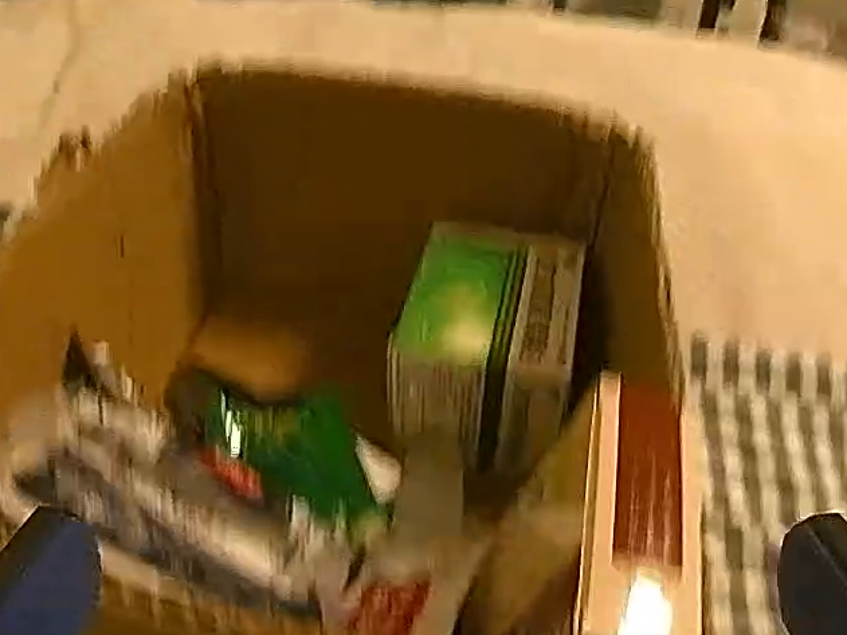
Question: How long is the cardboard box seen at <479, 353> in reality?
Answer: 10.5 centimetres

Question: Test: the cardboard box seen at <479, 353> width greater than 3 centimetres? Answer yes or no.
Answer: yes

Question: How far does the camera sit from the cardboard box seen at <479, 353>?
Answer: 31.7 centimetres

